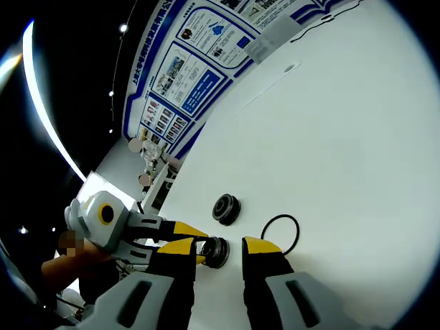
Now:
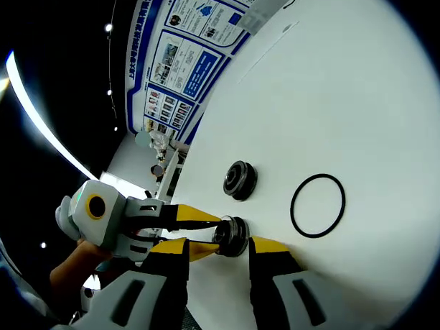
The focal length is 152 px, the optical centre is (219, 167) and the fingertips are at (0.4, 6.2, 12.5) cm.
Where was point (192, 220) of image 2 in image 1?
[185, 234]
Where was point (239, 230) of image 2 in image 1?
[222, 248]
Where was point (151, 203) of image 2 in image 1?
[151, 218]
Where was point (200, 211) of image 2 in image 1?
[193, 228]
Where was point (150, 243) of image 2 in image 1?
[149, 250]
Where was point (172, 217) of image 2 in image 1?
[170, 230]
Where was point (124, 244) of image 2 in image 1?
[124, 248]
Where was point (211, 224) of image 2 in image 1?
[201, 239]
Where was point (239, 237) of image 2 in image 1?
[221, 253]
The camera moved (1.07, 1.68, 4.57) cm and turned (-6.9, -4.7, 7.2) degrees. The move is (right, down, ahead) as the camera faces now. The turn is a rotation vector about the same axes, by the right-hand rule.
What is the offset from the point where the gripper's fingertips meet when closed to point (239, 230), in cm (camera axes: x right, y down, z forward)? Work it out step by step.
In image 1: (222, 248)
Lens distortion: small
With the camera's turn undone = (222, 248) rotated by (6.9, 4.7, -7.2) degrees = (243, 225)
Shift in y = 225 - 230 = -5 px, too small to triangulate
Depth: about 13.1 cm
Right of the camera: about 1.9 cm
Down from the camera: about 5.8 cm
From the fingertips = (right, down, depth) - fingertips = (1.9, 5.8, 13.1) - (0.4, 6.2, 12.5) = (1.5, -0.4, 0.6) cm
If I closed now, would that point be between the fingertips? maybe
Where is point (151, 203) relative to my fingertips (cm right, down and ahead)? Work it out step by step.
In image 1: (151, 218)
Lens distortion: large, but it mostly cancels out here
With the camera's turn undone = (151, 218) rotated by (6.9, 4.7, -7.2) degrees = (173, 204)
Shift in x = 173 - 151 = 22 px
Pixels from centre = 173 - 219 = -46 px
Depth = (focal length * move right - pixels from centre * move ahead) / shift = (152 * 1.07 - (-46) * 4.57) / 22 = (162.64 - (-210.22)) / 22 = 372.86 / 22 = 16.9 cm
Right of the camera: about -8.3 cm
Down from the camera: about 4.5 cm
From the fingertips = (right, down, depth) - fingertips = (-8.3, 4.5, 16.9) - (0.4, 6.2, 12.5) = (-8.7, -1.7, 4.4) cm
If I closed now, would that point be between the fingertips? no
